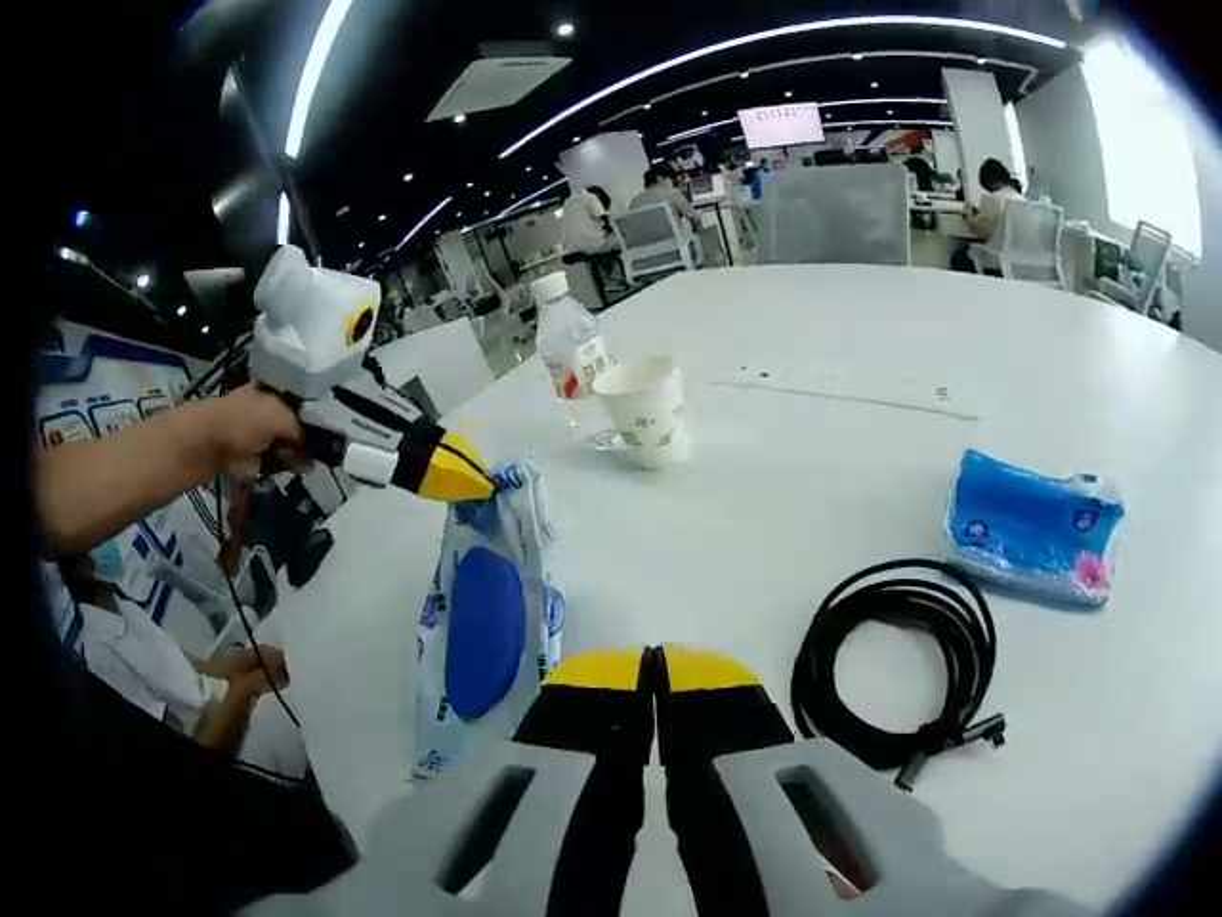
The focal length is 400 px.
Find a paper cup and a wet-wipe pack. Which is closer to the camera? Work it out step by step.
Paper cup: pixel (638, 392), depth ≈ 31.6 cm
Wet-wipe pack: pixel (493, 606), depth ≈ 21.8 cm
Compare the depths: 21.8 < 31.6
Answer: wet-wipe pack
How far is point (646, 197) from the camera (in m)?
2.703
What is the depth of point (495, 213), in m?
4.558
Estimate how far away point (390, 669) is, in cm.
25.1
